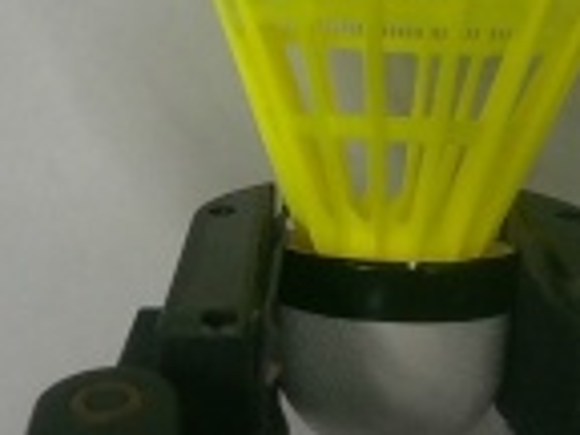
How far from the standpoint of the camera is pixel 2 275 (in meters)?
0.140

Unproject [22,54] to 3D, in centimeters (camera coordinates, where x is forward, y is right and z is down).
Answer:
(14.2, -4.3, -2.6)

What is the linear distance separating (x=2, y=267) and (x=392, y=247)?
0.281 feet

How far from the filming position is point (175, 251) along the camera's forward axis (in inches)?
5.43

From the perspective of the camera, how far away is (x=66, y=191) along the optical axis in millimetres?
140

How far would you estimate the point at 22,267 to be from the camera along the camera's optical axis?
0.457 feet

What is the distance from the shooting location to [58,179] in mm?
140

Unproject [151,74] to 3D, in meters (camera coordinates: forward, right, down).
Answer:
(0.140, -0.022, -0.023)

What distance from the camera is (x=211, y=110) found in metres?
0.139

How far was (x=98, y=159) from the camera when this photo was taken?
14.0cm

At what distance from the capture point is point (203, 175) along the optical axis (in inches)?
5.44
